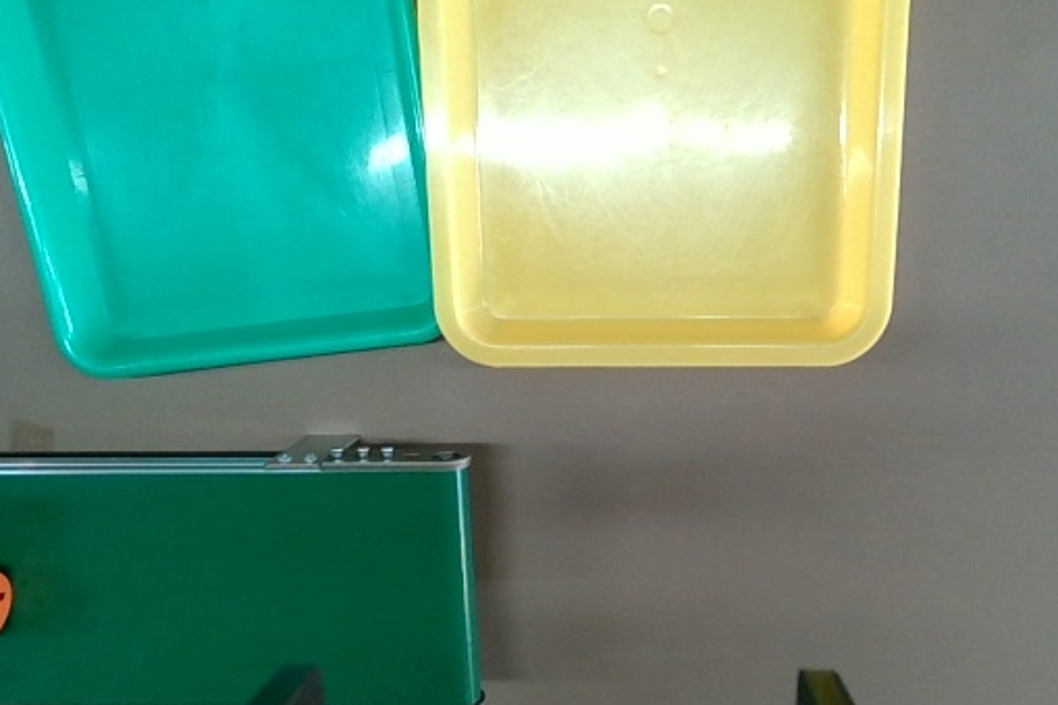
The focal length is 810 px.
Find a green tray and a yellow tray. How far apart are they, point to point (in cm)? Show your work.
Green tray: pixel (204, 123), depth ≈ 47.9 cm
Yellow tray: pixel (659, 123), depth ≈ 46.8 cm
Gap across the image ≈ 27.2 cm
Depth gap = 47.9 - 46.8 = 1.1 cm
Straight-line distance = sqrt(gap across the image^2 + depth gap^2) = sqrt(27.2^2 + 1.1^2) = 27.2 cm
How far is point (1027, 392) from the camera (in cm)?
49.4
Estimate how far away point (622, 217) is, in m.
0.481
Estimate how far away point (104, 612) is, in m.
0.476
